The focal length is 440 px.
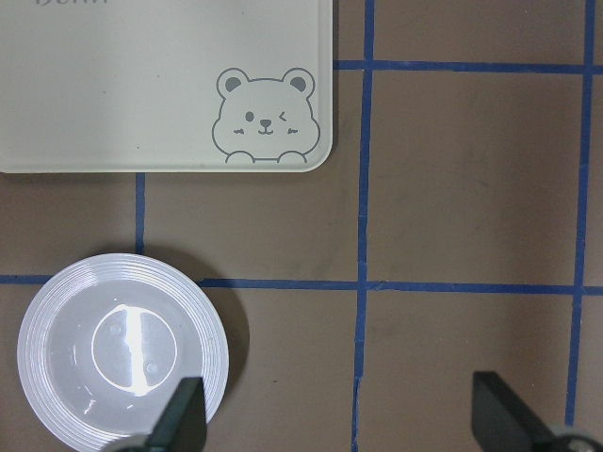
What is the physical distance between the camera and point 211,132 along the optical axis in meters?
0.472

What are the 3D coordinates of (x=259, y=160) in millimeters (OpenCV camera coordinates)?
(-47, -71, 472)

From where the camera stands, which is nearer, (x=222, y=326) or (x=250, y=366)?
(x=222, y=326)

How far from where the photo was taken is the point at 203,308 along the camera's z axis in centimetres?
45.2

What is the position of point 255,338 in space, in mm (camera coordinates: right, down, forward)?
(-53, 125, 485)

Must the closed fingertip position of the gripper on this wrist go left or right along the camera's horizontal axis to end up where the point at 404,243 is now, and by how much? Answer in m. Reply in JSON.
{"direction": "right", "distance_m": 0.098}

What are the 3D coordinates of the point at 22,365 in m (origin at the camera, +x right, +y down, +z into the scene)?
(-0.296, 0.147, 0.458)

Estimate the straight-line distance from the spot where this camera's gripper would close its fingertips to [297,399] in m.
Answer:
0.355

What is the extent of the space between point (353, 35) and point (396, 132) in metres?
0.113

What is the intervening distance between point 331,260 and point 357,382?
0.140 metres

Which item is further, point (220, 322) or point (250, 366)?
point (250, 366)

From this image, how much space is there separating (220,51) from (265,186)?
0.152 m

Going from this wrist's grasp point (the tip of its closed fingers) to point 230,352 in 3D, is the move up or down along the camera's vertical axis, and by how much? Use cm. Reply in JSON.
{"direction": "down", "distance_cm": 8.3}

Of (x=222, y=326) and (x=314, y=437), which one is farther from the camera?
(x=314, y=437)

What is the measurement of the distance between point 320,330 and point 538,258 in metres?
0.250

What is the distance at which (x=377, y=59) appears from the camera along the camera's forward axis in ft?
1.536

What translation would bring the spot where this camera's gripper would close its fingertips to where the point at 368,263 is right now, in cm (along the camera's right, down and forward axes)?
(6.0, -1.7, 31.9)

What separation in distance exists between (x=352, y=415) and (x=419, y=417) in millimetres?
74

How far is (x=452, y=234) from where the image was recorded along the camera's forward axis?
0.476 m

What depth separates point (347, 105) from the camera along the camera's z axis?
47.1 centimetres

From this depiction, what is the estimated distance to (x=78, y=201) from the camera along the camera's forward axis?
48.0 cm

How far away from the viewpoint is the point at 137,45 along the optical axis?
0.468 metres

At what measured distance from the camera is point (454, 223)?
476 mm

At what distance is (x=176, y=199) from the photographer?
1.568 ft

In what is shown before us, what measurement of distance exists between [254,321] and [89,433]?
20.9cm
